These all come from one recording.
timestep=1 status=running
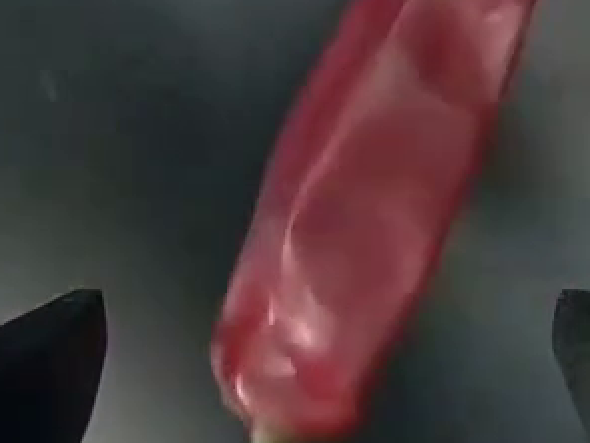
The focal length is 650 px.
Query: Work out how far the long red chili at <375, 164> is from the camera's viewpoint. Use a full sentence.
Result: The camera sees the long red chili at <375, 164> at a depth of 11.9 centimetres.
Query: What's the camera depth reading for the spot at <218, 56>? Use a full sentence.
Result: The distance between the camera and the spot at <218, 56> comes out to 15.2 centimetres.
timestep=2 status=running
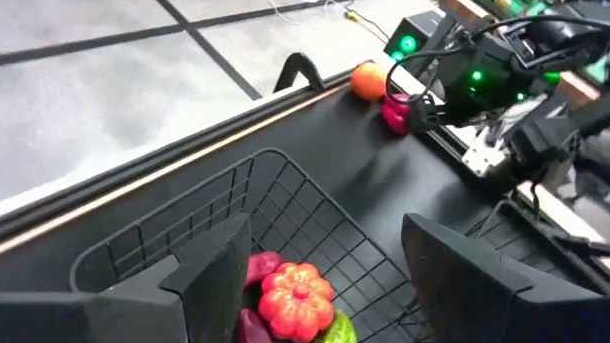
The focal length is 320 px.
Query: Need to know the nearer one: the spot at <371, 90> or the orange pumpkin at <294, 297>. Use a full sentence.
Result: Depth-wise, of the spot at <371, 90> and the orange pumpkin at <294, 297>, the nearer is the orange pumpkin at <294, 297>.
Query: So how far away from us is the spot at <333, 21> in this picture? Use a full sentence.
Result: From where the picture was taken, the spot at <333, 21> is about 283.6 centimetres away.
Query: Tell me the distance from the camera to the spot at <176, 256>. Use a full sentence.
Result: The photo places the spot at <176, 256> at a depth of 7.2 centimetres.
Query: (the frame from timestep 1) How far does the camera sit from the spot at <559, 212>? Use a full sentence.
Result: The camera is separated from the spot at <559, 212> by 16.1 centimetres.
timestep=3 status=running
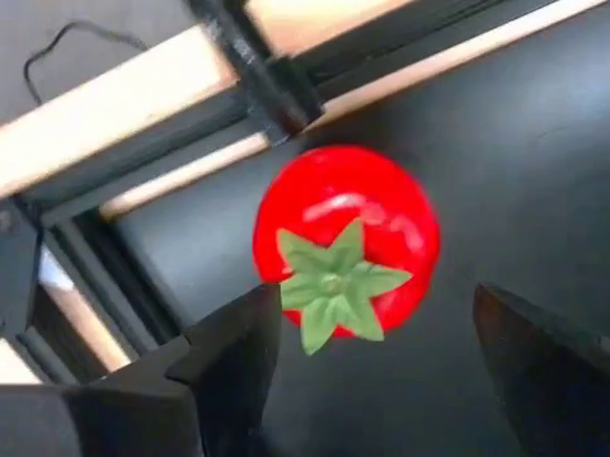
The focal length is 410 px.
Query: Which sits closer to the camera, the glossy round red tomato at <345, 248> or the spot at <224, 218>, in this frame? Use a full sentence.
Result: Of the glossy round red tomato at <345, 248> and the spot at <224, 218>, the lower depth value goes to the glossy round red tomato at <345, 248>.
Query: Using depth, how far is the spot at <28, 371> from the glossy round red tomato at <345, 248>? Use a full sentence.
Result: Taking depth into account, the spot at <28, 371> and the glossy round red tomato at <345, 248> are 20.2 centimetres apart.
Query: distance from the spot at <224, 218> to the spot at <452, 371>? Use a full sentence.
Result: The segment joining the spot at <224, 218> and the spot at <452, 371> has a length of 14.1 centimetres.
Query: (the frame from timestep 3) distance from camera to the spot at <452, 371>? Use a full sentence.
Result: Looking through the camera, the spot at <452, 371> is about 20.9 centimetres away.
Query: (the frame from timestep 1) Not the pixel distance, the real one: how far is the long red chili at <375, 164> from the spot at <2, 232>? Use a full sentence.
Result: distance from the long red chili at <375, 164> to the spot at <2, 232> is roughly 10.5 centimetres
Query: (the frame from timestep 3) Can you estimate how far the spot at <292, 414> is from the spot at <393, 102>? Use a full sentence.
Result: Measured point to point, the spot at <393, 102> and the spot at <292, 414> are 17.8 centimetres apart.
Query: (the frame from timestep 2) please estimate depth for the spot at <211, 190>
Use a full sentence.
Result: The distance from the camera to the spot at <211, 190> is 43.6 centimetres.
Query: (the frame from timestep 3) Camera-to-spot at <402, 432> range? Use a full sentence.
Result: The z-distance from the camera to the spot at <402, 432> is 23.0 centimetres.
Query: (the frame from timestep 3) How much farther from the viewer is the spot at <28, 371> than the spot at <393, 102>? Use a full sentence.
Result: The front-to-back separation from the spot at <393, 102> back to the spot at <28, 371> is 6.4 centimetres.
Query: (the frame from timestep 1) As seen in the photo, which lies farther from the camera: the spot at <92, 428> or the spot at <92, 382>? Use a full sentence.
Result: Of the spot at <92, 428> and the spot at <92, 382>, the one farther from the camera is the spot at <92, 428>.
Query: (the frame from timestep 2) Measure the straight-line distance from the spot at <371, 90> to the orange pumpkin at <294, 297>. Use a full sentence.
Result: Taking depth into account, the spot at <371, 90> and the orange pumpkin at <294, 297> are 46.3 centimetres apart.
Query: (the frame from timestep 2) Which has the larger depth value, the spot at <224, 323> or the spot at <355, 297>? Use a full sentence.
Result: Comparing the spot at <224, 323> with the spot at <355, 297>, the object at greater depth is the spot at <355, 297>.
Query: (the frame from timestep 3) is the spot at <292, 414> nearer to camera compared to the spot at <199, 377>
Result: No.
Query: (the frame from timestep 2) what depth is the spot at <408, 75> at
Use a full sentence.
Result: Looking through the camera, the spot at <408, 75> is about 81.4 centimetres away.
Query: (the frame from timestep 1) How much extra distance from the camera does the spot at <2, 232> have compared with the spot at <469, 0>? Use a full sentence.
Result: Compared with the spot at <469, 0>, the spot at <2, 232> is farther from the lens by 5.5 centimetres.
